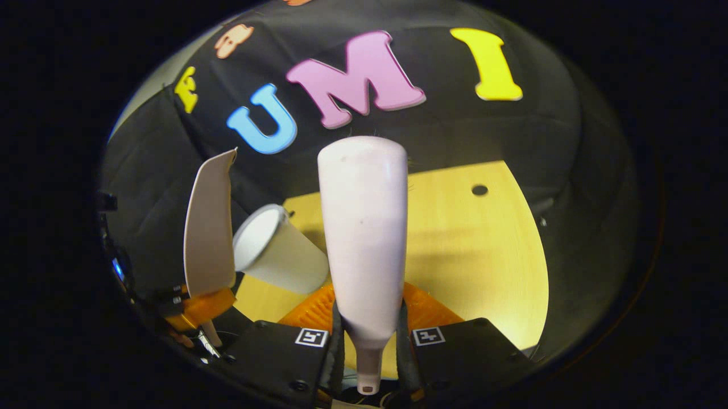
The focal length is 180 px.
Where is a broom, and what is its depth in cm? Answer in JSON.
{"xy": [364, 227], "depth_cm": 7.5}
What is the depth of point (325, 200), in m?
0.081
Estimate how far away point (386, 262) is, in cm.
8.1
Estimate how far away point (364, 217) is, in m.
0.074
